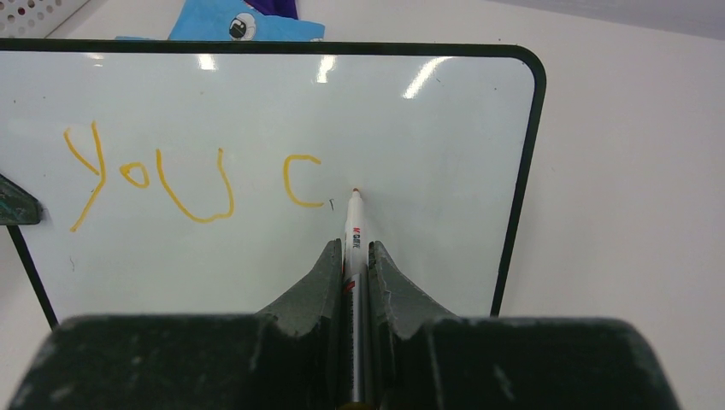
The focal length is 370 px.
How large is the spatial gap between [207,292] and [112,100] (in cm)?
12.0

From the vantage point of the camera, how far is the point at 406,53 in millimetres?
181

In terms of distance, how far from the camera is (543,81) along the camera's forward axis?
18.2 centimetres

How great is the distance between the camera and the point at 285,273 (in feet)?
0.74

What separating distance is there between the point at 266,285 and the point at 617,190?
0.35 metres

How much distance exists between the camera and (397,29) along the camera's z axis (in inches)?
18.81

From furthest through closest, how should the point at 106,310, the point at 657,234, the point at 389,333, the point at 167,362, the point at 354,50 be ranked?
1. the point at 657,234
2. the point at 106,310
3. the point at 354,50
4. the point at 389,333
5. the point at 167,362

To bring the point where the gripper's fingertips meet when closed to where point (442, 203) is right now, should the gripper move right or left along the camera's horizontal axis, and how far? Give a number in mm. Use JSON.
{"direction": "right", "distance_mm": 47}

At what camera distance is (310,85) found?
0.19 metres

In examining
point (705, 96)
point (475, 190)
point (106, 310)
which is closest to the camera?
point (475, 190)

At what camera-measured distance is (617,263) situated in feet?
1.08

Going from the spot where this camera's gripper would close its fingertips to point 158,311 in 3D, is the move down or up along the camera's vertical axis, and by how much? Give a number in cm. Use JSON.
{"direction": "down", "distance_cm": 5.1}

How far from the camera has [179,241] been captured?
0.711ft

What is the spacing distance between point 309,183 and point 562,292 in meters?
0.25

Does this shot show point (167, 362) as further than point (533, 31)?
No

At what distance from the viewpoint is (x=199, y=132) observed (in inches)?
7.63

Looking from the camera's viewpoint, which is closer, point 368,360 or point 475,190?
point 368,360

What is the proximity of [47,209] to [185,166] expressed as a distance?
88 mm

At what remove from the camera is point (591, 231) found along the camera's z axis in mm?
343

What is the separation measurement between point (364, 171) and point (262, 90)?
0.07 meters

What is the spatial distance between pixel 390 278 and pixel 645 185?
38.7 cm

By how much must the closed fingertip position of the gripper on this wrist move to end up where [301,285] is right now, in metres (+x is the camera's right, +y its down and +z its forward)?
(-0.014, 0.004, -0.053)

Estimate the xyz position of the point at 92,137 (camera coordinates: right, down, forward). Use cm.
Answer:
(-14.0, -3.6, 19.1)

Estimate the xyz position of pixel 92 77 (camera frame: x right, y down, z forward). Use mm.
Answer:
(-132, -64, 181)

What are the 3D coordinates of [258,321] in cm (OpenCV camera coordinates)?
(-1.0, 1.2, 3.7)

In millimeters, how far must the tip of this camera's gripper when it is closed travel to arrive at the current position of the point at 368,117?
76
